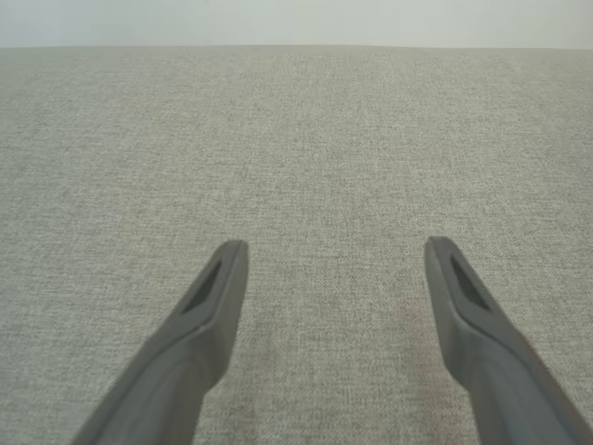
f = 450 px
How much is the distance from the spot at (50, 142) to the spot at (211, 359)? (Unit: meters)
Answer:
0.200 meters
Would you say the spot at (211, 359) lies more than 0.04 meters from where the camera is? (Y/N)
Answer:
Y
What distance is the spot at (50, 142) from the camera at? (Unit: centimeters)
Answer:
24.2 centimeters
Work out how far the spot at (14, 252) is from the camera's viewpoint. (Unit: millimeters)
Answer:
182 millimeters
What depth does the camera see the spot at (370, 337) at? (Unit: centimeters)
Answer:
14.4 centimeters
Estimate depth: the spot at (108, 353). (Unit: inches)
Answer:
5.8 inches
